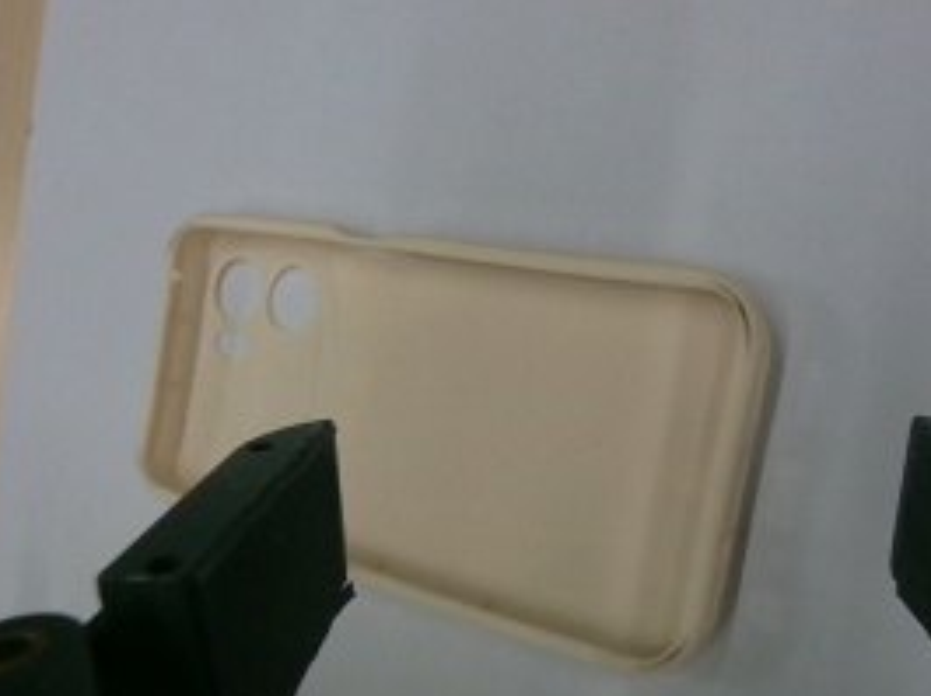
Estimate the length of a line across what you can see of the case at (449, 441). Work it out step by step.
True size ~ 8.2 cm
Edges: (427, 600), (478, 247)
Size in the image = sqrt((478 - 427)**2 + (600 - 247)**2) = 357 px
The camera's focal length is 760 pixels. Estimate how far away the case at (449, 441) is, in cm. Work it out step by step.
Depth = focal length * true size / size in the image = 760 * 8.2 / 357 = 17.5 cm
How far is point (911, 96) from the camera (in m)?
0.140
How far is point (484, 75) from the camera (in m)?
0.182
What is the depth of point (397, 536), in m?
0.187
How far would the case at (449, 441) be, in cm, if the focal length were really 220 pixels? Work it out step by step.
Depth = focal length * true size / size in the image = 220 * 8.2 / 357 = 5.1 cm
